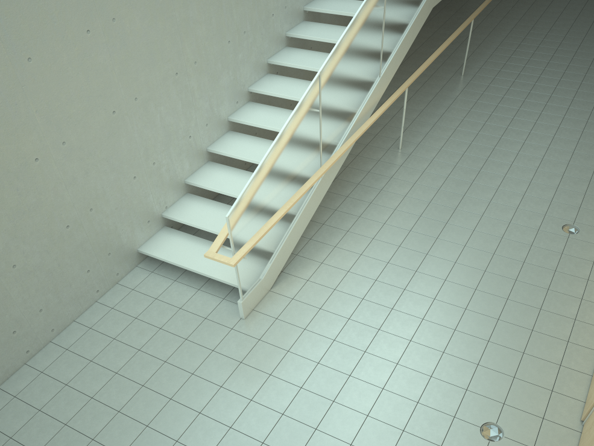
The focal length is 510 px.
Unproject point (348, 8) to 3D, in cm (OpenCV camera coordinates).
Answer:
(67, -264, 769)

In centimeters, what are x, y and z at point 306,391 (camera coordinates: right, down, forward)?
(8, 144, 430)

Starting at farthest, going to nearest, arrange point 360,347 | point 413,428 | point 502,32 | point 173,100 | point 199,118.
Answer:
point 502,32, point 199,118, point 173,100, point 360,347, point 413,428

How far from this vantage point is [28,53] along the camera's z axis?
14.6 feet

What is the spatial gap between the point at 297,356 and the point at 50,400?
226 cm

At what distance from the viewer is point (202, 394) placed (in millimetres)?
4331

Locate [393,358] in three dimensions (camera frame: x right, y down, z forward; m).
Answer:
(0.89, 1.21, 4.57)

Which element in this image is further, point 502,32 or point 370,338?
point 502,32

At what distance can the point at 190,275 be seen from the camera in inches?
224

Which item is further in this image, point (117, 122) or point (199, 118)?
point (199, 118)

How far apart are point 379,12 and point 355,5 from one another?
67.3 inches

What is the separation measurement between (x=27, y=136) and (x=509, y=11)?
10.5 m

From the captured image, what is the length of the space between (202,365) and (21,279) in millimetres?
1756

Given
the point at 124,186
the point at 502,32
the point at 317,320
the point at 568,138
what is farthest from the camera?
the point at 502,32

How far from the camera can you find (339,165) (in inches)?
245

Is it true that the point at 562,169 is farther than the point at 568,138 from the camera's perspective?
No

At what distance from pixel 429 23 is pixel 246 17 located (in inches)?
239

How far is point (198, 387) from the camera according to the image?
439 centimetres

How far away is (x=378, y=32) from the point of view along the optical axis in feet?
20.7

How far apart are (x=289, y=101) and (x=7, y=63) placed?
4324mm

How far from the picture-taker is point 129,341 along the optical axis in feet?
16.1

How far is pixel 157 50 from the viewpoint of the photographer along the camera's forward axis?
18.5 feet

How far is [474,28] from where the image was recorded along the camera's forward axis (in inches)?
448
